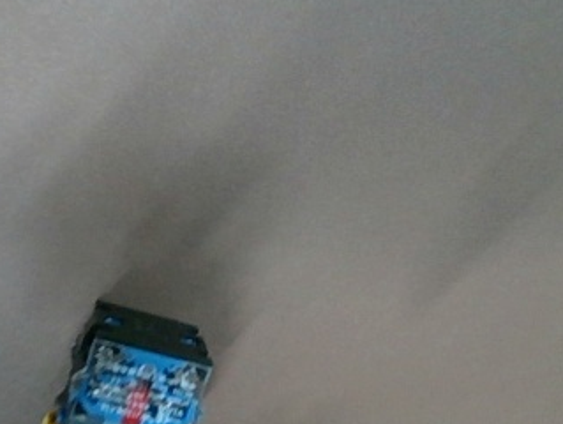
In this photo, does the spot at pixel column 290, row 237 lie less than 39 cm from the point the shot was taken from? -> Yes.
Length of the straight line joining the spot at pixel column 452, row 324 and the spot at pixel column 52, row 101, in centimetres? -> 14.3 cm.
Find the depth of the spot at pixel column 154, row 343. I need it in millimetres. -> 183 mm.
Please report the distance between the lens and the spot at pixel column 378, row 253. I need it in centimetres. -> 21.5 cm.
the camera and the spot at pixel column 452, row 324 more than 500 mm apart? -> No.
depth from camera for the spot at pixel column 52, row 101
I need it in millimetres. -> 181 mm.
